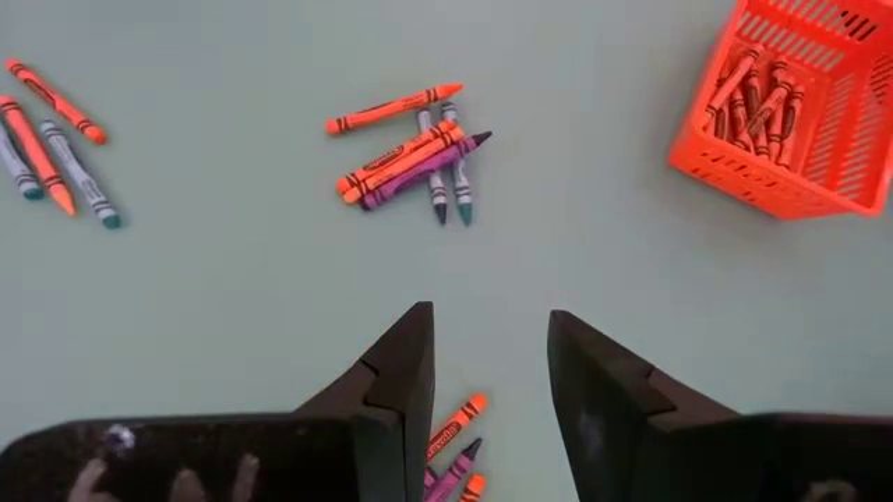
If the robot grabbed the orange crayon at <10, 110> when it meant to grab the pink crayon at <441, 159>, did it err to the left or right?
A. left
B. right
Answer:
A.
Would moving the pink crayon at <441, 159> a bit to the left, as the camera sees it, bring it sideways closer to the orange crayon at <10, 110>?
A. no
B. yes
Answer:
B.
